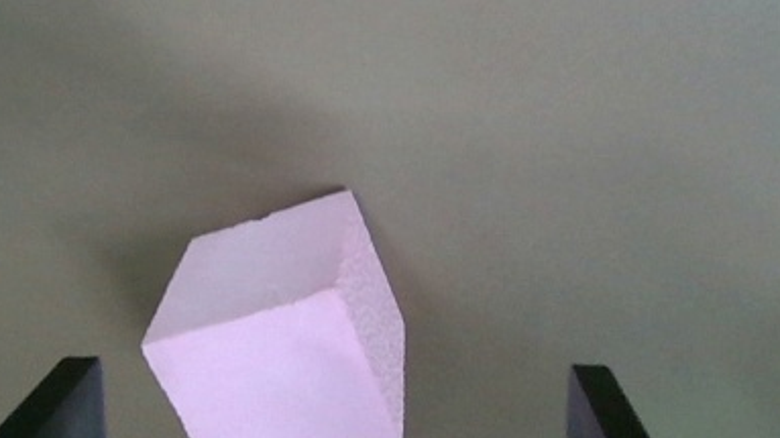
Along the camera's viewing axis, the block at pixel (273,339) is 8.8 inches out.
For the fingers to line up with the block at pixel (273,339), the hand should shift 0.9 inches left.
